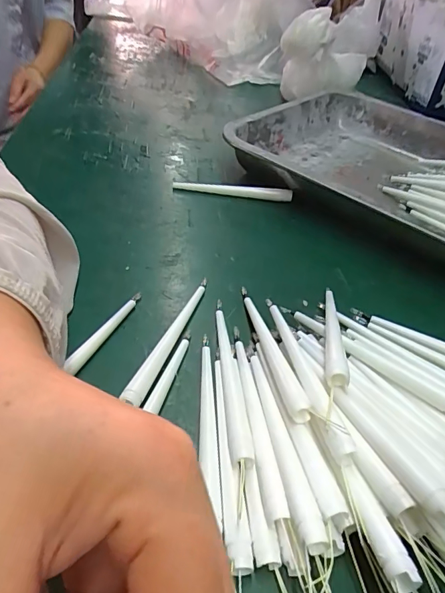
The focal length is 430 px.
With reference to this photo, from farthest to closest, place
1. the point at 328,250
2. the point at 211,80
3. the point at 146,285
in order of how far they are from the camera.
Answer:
1. the point at 211,80
2. the point at 328,250
3. the point at 146,285

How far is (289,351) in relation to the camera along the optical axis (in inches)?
9.83

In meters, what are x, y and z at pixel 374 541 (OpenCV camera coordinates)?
(0.060, 0.096, 0.167)

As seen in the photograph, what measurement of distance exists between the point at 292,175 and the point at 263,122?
109 millimetres

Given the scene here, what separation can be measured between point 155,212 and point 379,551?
0.994ft

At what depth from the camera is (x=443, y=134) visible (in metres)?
0.503

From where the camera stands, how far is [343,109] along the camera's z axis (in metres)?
0.564

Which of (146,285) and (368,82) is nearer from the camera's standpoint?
(146,285)

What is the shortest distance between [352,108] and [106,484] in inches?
22.72

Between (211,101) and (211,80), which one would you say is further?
(211,80)

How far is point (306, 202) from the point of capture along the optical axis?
404 mm

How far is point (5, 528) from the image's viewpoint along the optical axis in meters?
0.096

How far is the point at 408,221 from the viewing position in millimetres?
337

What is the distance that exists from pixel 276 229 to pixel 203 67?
448mm

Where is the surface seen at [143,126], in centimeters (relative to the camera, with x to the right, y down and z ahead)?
(-9.5, -20.3, 52.1)

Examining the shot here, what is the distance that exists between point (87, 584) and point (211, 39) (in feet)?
2.334

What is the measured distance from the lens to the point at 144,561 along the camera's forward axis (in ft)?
0.307

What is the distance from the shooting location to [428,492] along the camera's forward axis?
0.170 m

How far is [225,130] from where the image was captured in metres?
0.429

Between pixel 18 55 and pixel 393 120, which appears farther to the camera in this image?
pixel 18 55

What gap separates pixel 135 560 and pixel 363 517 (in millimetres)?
115

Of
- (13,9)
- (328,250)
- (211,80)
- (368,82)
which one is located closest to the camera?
(328,250)

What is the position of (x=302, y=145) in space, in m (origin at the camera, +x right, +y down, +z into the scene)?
(0.094, -0.179, 0.519)
